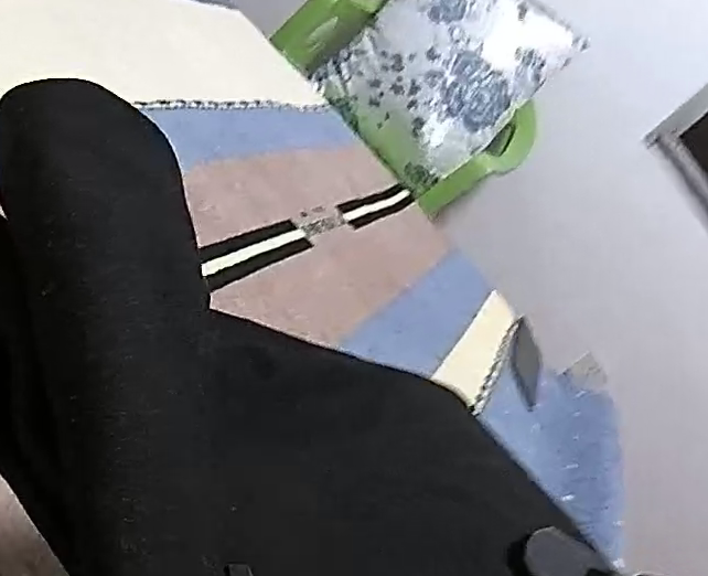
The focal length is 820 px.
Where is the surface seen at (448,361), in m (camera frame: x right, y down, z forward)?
(0.107, 0.080, 0.935)

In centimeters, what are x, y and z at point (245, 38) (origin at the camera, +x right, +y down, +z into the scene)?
(-15.3, -38.6, 123.2)

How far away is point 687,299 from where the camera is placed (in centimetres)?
197.8

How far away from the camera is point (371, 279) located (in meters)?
0.922

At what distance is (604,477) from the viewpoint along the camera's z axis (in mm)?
1000

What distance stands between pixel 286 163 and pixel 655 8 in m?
1.333

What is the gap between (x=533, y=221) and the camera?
78.84 inches

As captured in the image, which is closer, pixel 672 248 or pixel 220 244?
pixel 220 244

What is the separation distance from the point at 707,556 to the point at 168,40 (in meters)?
1.963

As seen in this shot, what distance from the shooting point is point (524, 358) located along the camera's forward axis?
118.7 centimetres

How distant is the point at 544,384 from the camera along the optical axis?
4.053 feet

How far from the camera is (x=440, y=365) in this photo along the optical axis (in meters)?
0.913

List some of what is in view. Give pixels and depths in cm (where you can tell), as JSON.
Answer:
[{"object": "flowered pillow", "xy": [450, 65], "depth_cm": 175.4}, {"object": "black pants", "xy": [107, 316]}]

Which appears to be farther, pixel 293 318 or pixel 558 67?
pixel 558 67

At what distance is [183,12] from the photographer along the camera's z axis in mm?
1084

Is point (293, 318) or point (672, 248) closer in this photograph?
point (293, 318)

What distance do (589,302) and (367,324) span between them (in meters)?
1.328

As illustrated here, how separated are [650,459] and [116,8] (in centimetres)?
175.8
